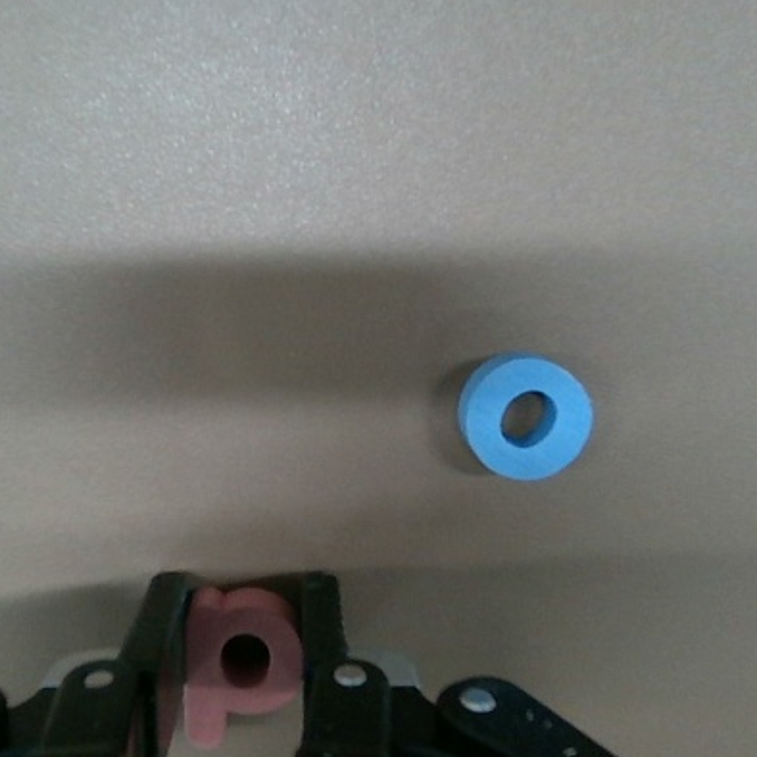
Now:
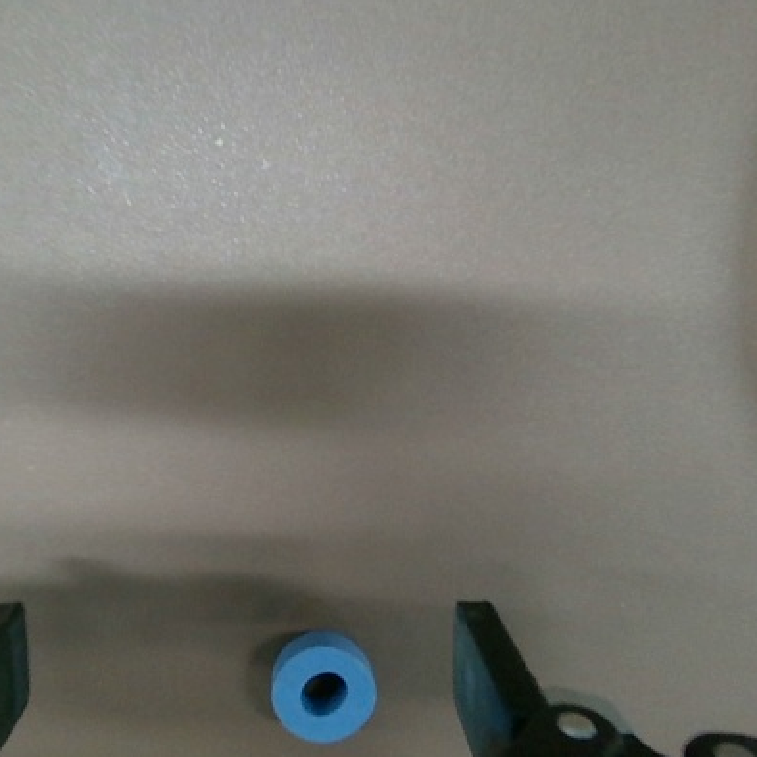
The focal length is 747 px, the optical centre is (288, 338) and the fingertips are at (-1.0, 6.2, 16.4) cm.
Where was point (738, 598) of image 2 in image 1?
out of view
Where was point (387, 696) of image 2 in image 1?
[604, 412]
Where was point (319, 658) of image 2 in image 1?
[518, 374]
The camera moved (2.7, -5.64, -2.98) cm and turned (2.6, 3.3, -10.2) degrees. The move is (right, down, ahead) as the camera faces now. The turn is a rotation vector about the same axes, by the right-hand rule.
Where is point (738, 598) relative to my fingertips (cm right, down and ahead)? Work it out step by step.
Match in image 1: out of view, so can't triangulate
Estimated depth ≈ 18.9 cm
Right of the camera ≈ 11.5 cm
Down from the camera ≈ 6.7 cm
From the fingertips = (right, down, depth) − fingertips = (11.5, 6.7, 18.9) − (-1.0, 6.2, 16.4) = (12.5, 0.5, 2.5) cm
Between the fingers? no
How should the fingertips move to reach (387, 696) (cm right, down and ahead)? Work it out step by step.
Match in image 1: (604, 412)
Lens distortion: small
With the camera's turn undone = (604, 412) rotated by (-2.6, -3.3, 10.2) degrees = (536, 495)
Shift in y = 495 − 696 = -201 px
Pixels from centre = 495 − 338 = 157 px
Depth = (focal length × move down − pixels from centre × move ahead) / shift = (747 × (-5.64) − 157 × (-2.98)) / (-201) = (-4213.08 − (-467.86)) / (-201) = -3745.22 / (-201) = 18.6 cm
Right of the camera = (x − centre x) × depth / focal length = (387 − 288) × 18.6 / 747 = 2.5 cm
Down from the camera = (y − centre y) × depth / focal length = (696 − 338) × 18.6 / 747 = 8.9 cm
From the fingertips = (right, down, depth) − fingertips = (2.5, 8.9, 18.6) − (-1.0, 6.2, 16.4) = (3.5, 2.7, 2.2) cm
Between the fingers? no
